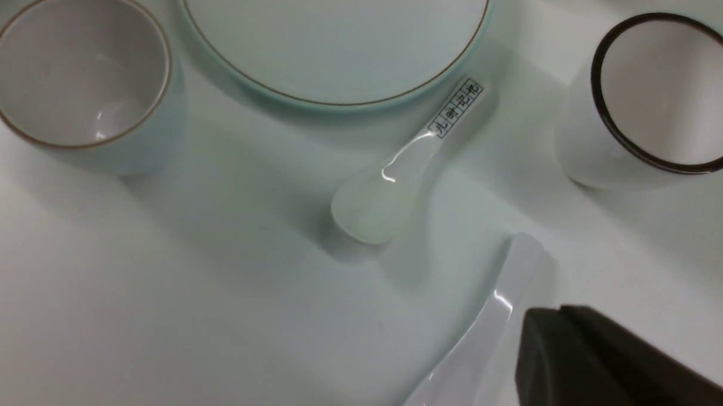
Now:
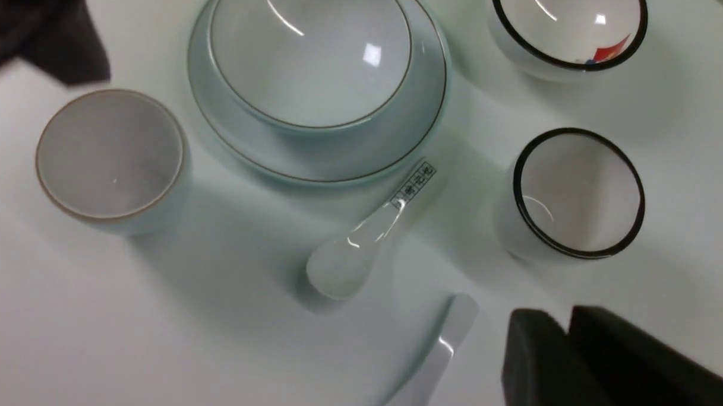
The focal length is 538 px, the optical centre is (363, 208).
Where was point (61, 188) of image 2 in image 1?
[23, 115]
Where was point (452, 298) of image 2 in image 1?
[510, 239]
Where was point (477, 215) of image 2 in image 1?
[534, 140]
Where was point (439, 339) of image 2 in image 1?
[495, 292]
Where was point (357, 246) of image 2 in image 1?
[393, 180]
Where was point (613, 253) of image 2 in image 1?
[718, 167]
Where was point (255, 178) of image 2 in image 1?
[264, 106]
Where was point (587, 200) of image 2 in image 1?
[679, 108]
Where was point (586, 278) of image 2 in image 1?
[671, 210]
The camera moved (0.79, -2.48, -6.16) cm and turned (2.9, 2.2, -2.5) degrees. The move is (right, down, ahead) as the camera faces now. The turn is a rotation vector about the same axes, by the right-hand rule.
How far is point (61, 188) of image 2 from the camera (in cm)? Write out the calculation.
In image 1: (23, 115)
Lens distortion: small
Without the rotation = (23, 115) rotated by (-2.9, -2.2, 2.5) degrees = (0, 125)
Parallax in y = 125 - 188 = -63 px
Pixels from centre = 125 - 208 = -83 px
Depth = (focal length * move down - pixels from centre * move ahead) / parallax = (538 * (-2.48) - (-83) * (-6.16)) / (-63) = (-1334.24 - 511.28) / (-63) = -1845.52 / (-63) = 29.3 cm
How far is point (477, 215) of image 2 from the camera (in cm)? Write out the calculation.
In image 1: (534, 140)
Lens distortion: small
Without the rotation = (534, 140) rotated by (-2.9, -2.2, 2.5) degrees = (513, 175)
Parallax in y = 175 - 215 = -40 px
Pixels from centre = 175 - 208 = -33 px
Depth = (focal length * move down - pixels from centre * move ahead) / parallax = (538 * (-2.48) - (-33) * (-6.16)) / (-40) = (-1334.24 - 203.28) / (-40) = -1537.52 / (-40) = 38.4 cm
